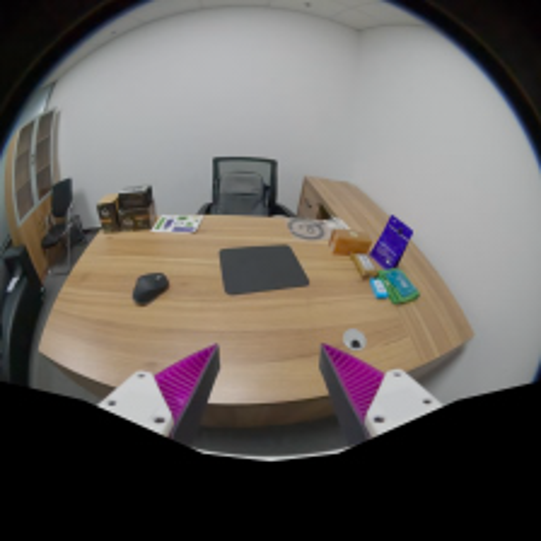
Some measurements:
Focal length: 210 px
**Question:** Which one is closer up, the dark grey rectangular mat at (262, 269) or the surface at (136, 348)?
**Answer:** It looks like the surface at (136, 348) is nearer.

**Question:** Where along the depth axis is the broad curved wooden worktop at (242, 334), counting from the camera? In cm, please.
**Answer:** Close to 48.0 cm.

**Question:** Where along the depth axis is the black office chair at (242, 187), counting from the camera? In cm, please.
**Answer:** 119.0 cm.

